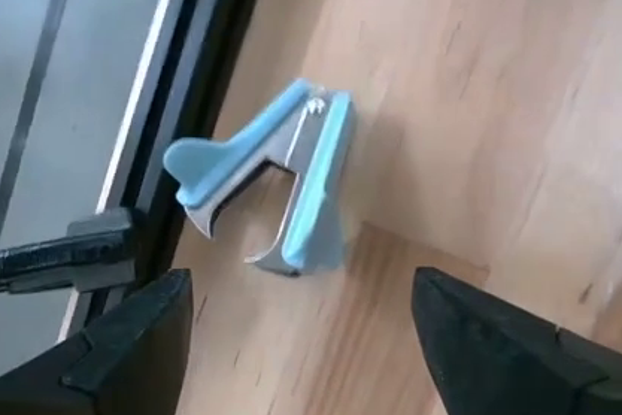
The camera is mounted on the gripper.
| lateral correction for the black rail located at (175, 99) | left |
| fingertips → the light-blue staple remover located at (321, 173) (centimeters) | 3.2 |
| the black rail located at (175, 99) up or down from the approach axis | up |
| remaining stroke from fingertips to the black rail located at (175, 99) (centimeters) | 6.1 |
